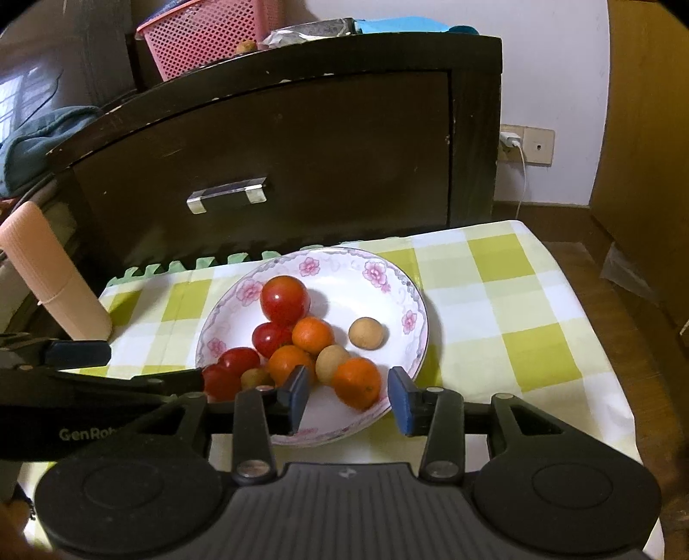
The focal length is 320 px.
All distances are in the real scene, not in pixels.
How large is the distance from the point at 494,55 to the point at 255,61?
0.205 meters

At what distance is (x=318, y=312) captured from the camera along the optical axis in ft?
0.924

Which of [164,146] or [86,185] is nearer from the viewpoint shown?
[164,146]

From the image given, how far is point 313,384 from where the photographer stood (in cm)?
22.9

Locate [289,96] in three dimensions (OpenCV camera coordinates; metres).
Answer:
(-0.051, -0.179, 0.240)

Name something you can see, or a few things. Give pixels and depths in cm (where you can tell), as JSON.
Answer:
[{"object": "pink basket", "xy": [207, 36]}, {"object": "table", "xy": [538, 310], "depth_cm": 24.4}, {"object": "metal handle", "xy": [227, 195], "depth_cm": 29.6}, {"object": "dark wooden cabinet", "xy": [301, 150], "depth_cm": 27.9}, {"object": "large tomato", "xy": [284, 300], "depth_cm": 25.1}, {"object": "wall socket", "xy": [526, 144], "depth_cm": 58.9}]

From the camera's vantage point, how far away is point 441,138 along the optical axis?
0.853 ft

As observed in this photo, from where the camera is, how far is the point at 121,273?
0.405m

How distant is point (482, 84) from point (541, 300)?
19.9cm

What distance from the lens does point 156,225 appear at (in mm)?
344

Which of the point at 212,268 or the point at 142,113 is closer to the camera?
the point at 142,113

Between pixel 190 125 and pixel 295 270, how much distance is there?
0.606ft

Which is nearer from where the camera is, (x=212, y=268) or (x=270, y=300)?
(x=270, y=300)

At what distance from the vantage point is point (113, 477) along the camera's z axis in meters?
0.044

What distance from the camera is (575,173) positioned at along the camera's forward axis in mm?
616

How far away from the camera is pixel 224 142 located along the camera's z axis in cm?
27.2

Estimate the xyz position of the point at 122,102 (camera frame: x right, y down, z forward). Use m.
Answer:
(-0.416, -0.364, 0.398)

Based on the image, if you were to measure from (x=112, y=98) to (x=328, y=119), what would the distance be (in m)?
0.531
